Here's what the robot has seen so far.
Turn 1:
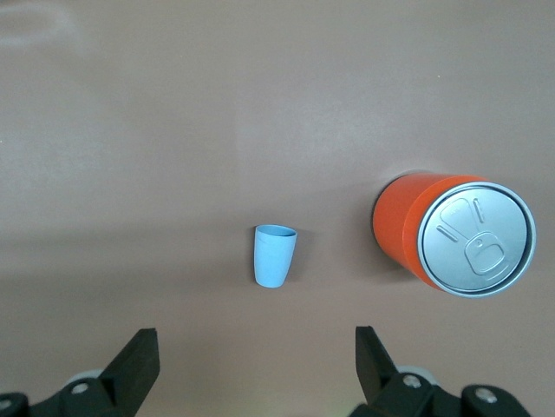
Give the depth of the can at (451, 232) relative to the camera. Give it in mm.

465

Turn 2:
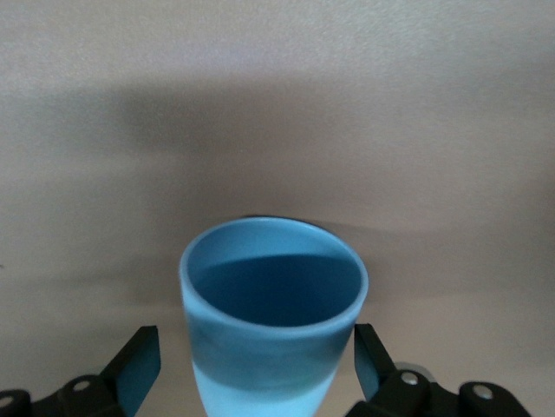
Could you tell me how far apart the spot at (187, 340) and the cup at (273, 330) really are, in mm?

115

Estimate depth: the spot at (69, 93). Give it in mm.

152

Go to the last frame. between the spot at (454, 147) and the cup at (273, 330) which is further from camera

spot at (454, 147)

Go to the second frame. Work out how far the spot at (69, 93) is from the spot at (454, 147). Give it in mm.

181

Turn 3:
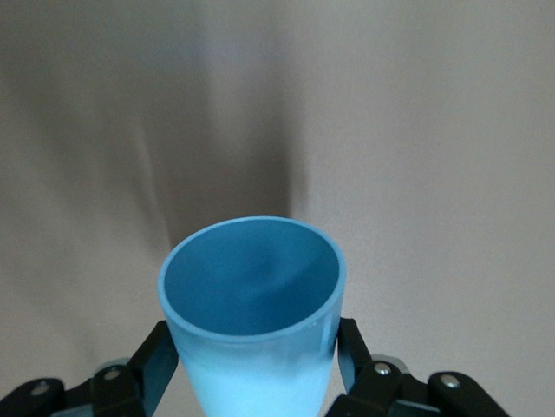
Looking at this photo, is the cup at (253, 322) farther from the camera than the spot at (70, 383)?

nope

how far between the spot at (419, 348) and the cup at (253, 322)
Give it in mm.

138

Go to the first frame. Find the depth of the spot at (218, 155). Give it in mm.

654

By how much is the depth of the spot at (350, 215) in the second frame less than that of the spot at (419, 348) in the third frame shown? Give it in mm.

72

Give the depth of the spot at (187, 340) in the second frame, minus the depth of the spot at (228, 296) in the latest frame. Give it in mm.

37

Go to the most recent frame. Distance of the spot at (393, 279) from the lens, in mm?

230

